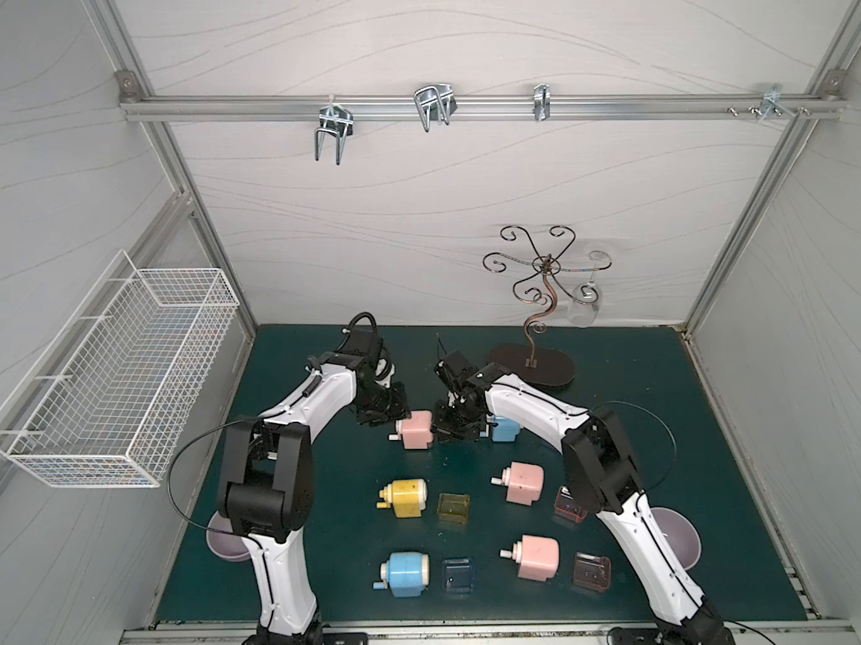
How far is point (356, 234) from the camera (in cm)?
105.6
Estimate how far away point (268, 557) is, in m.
0.562
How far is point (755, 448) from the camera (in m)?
1.032
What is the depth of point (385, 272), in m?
1.127
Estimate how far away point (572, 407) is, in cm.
67.9
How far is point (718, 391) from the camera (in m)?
1.170
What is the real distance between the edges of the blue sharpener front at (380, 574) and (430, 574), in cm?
8.4
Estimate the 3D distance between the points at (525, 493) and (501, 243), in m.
0.500
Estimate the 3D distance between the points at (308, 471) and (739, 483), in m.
0.887
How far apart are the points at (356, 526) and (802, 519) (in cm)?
86.3
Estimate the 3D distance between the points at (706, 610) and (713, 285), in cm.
77.8
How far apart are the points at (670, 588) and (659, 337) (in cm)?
75.7
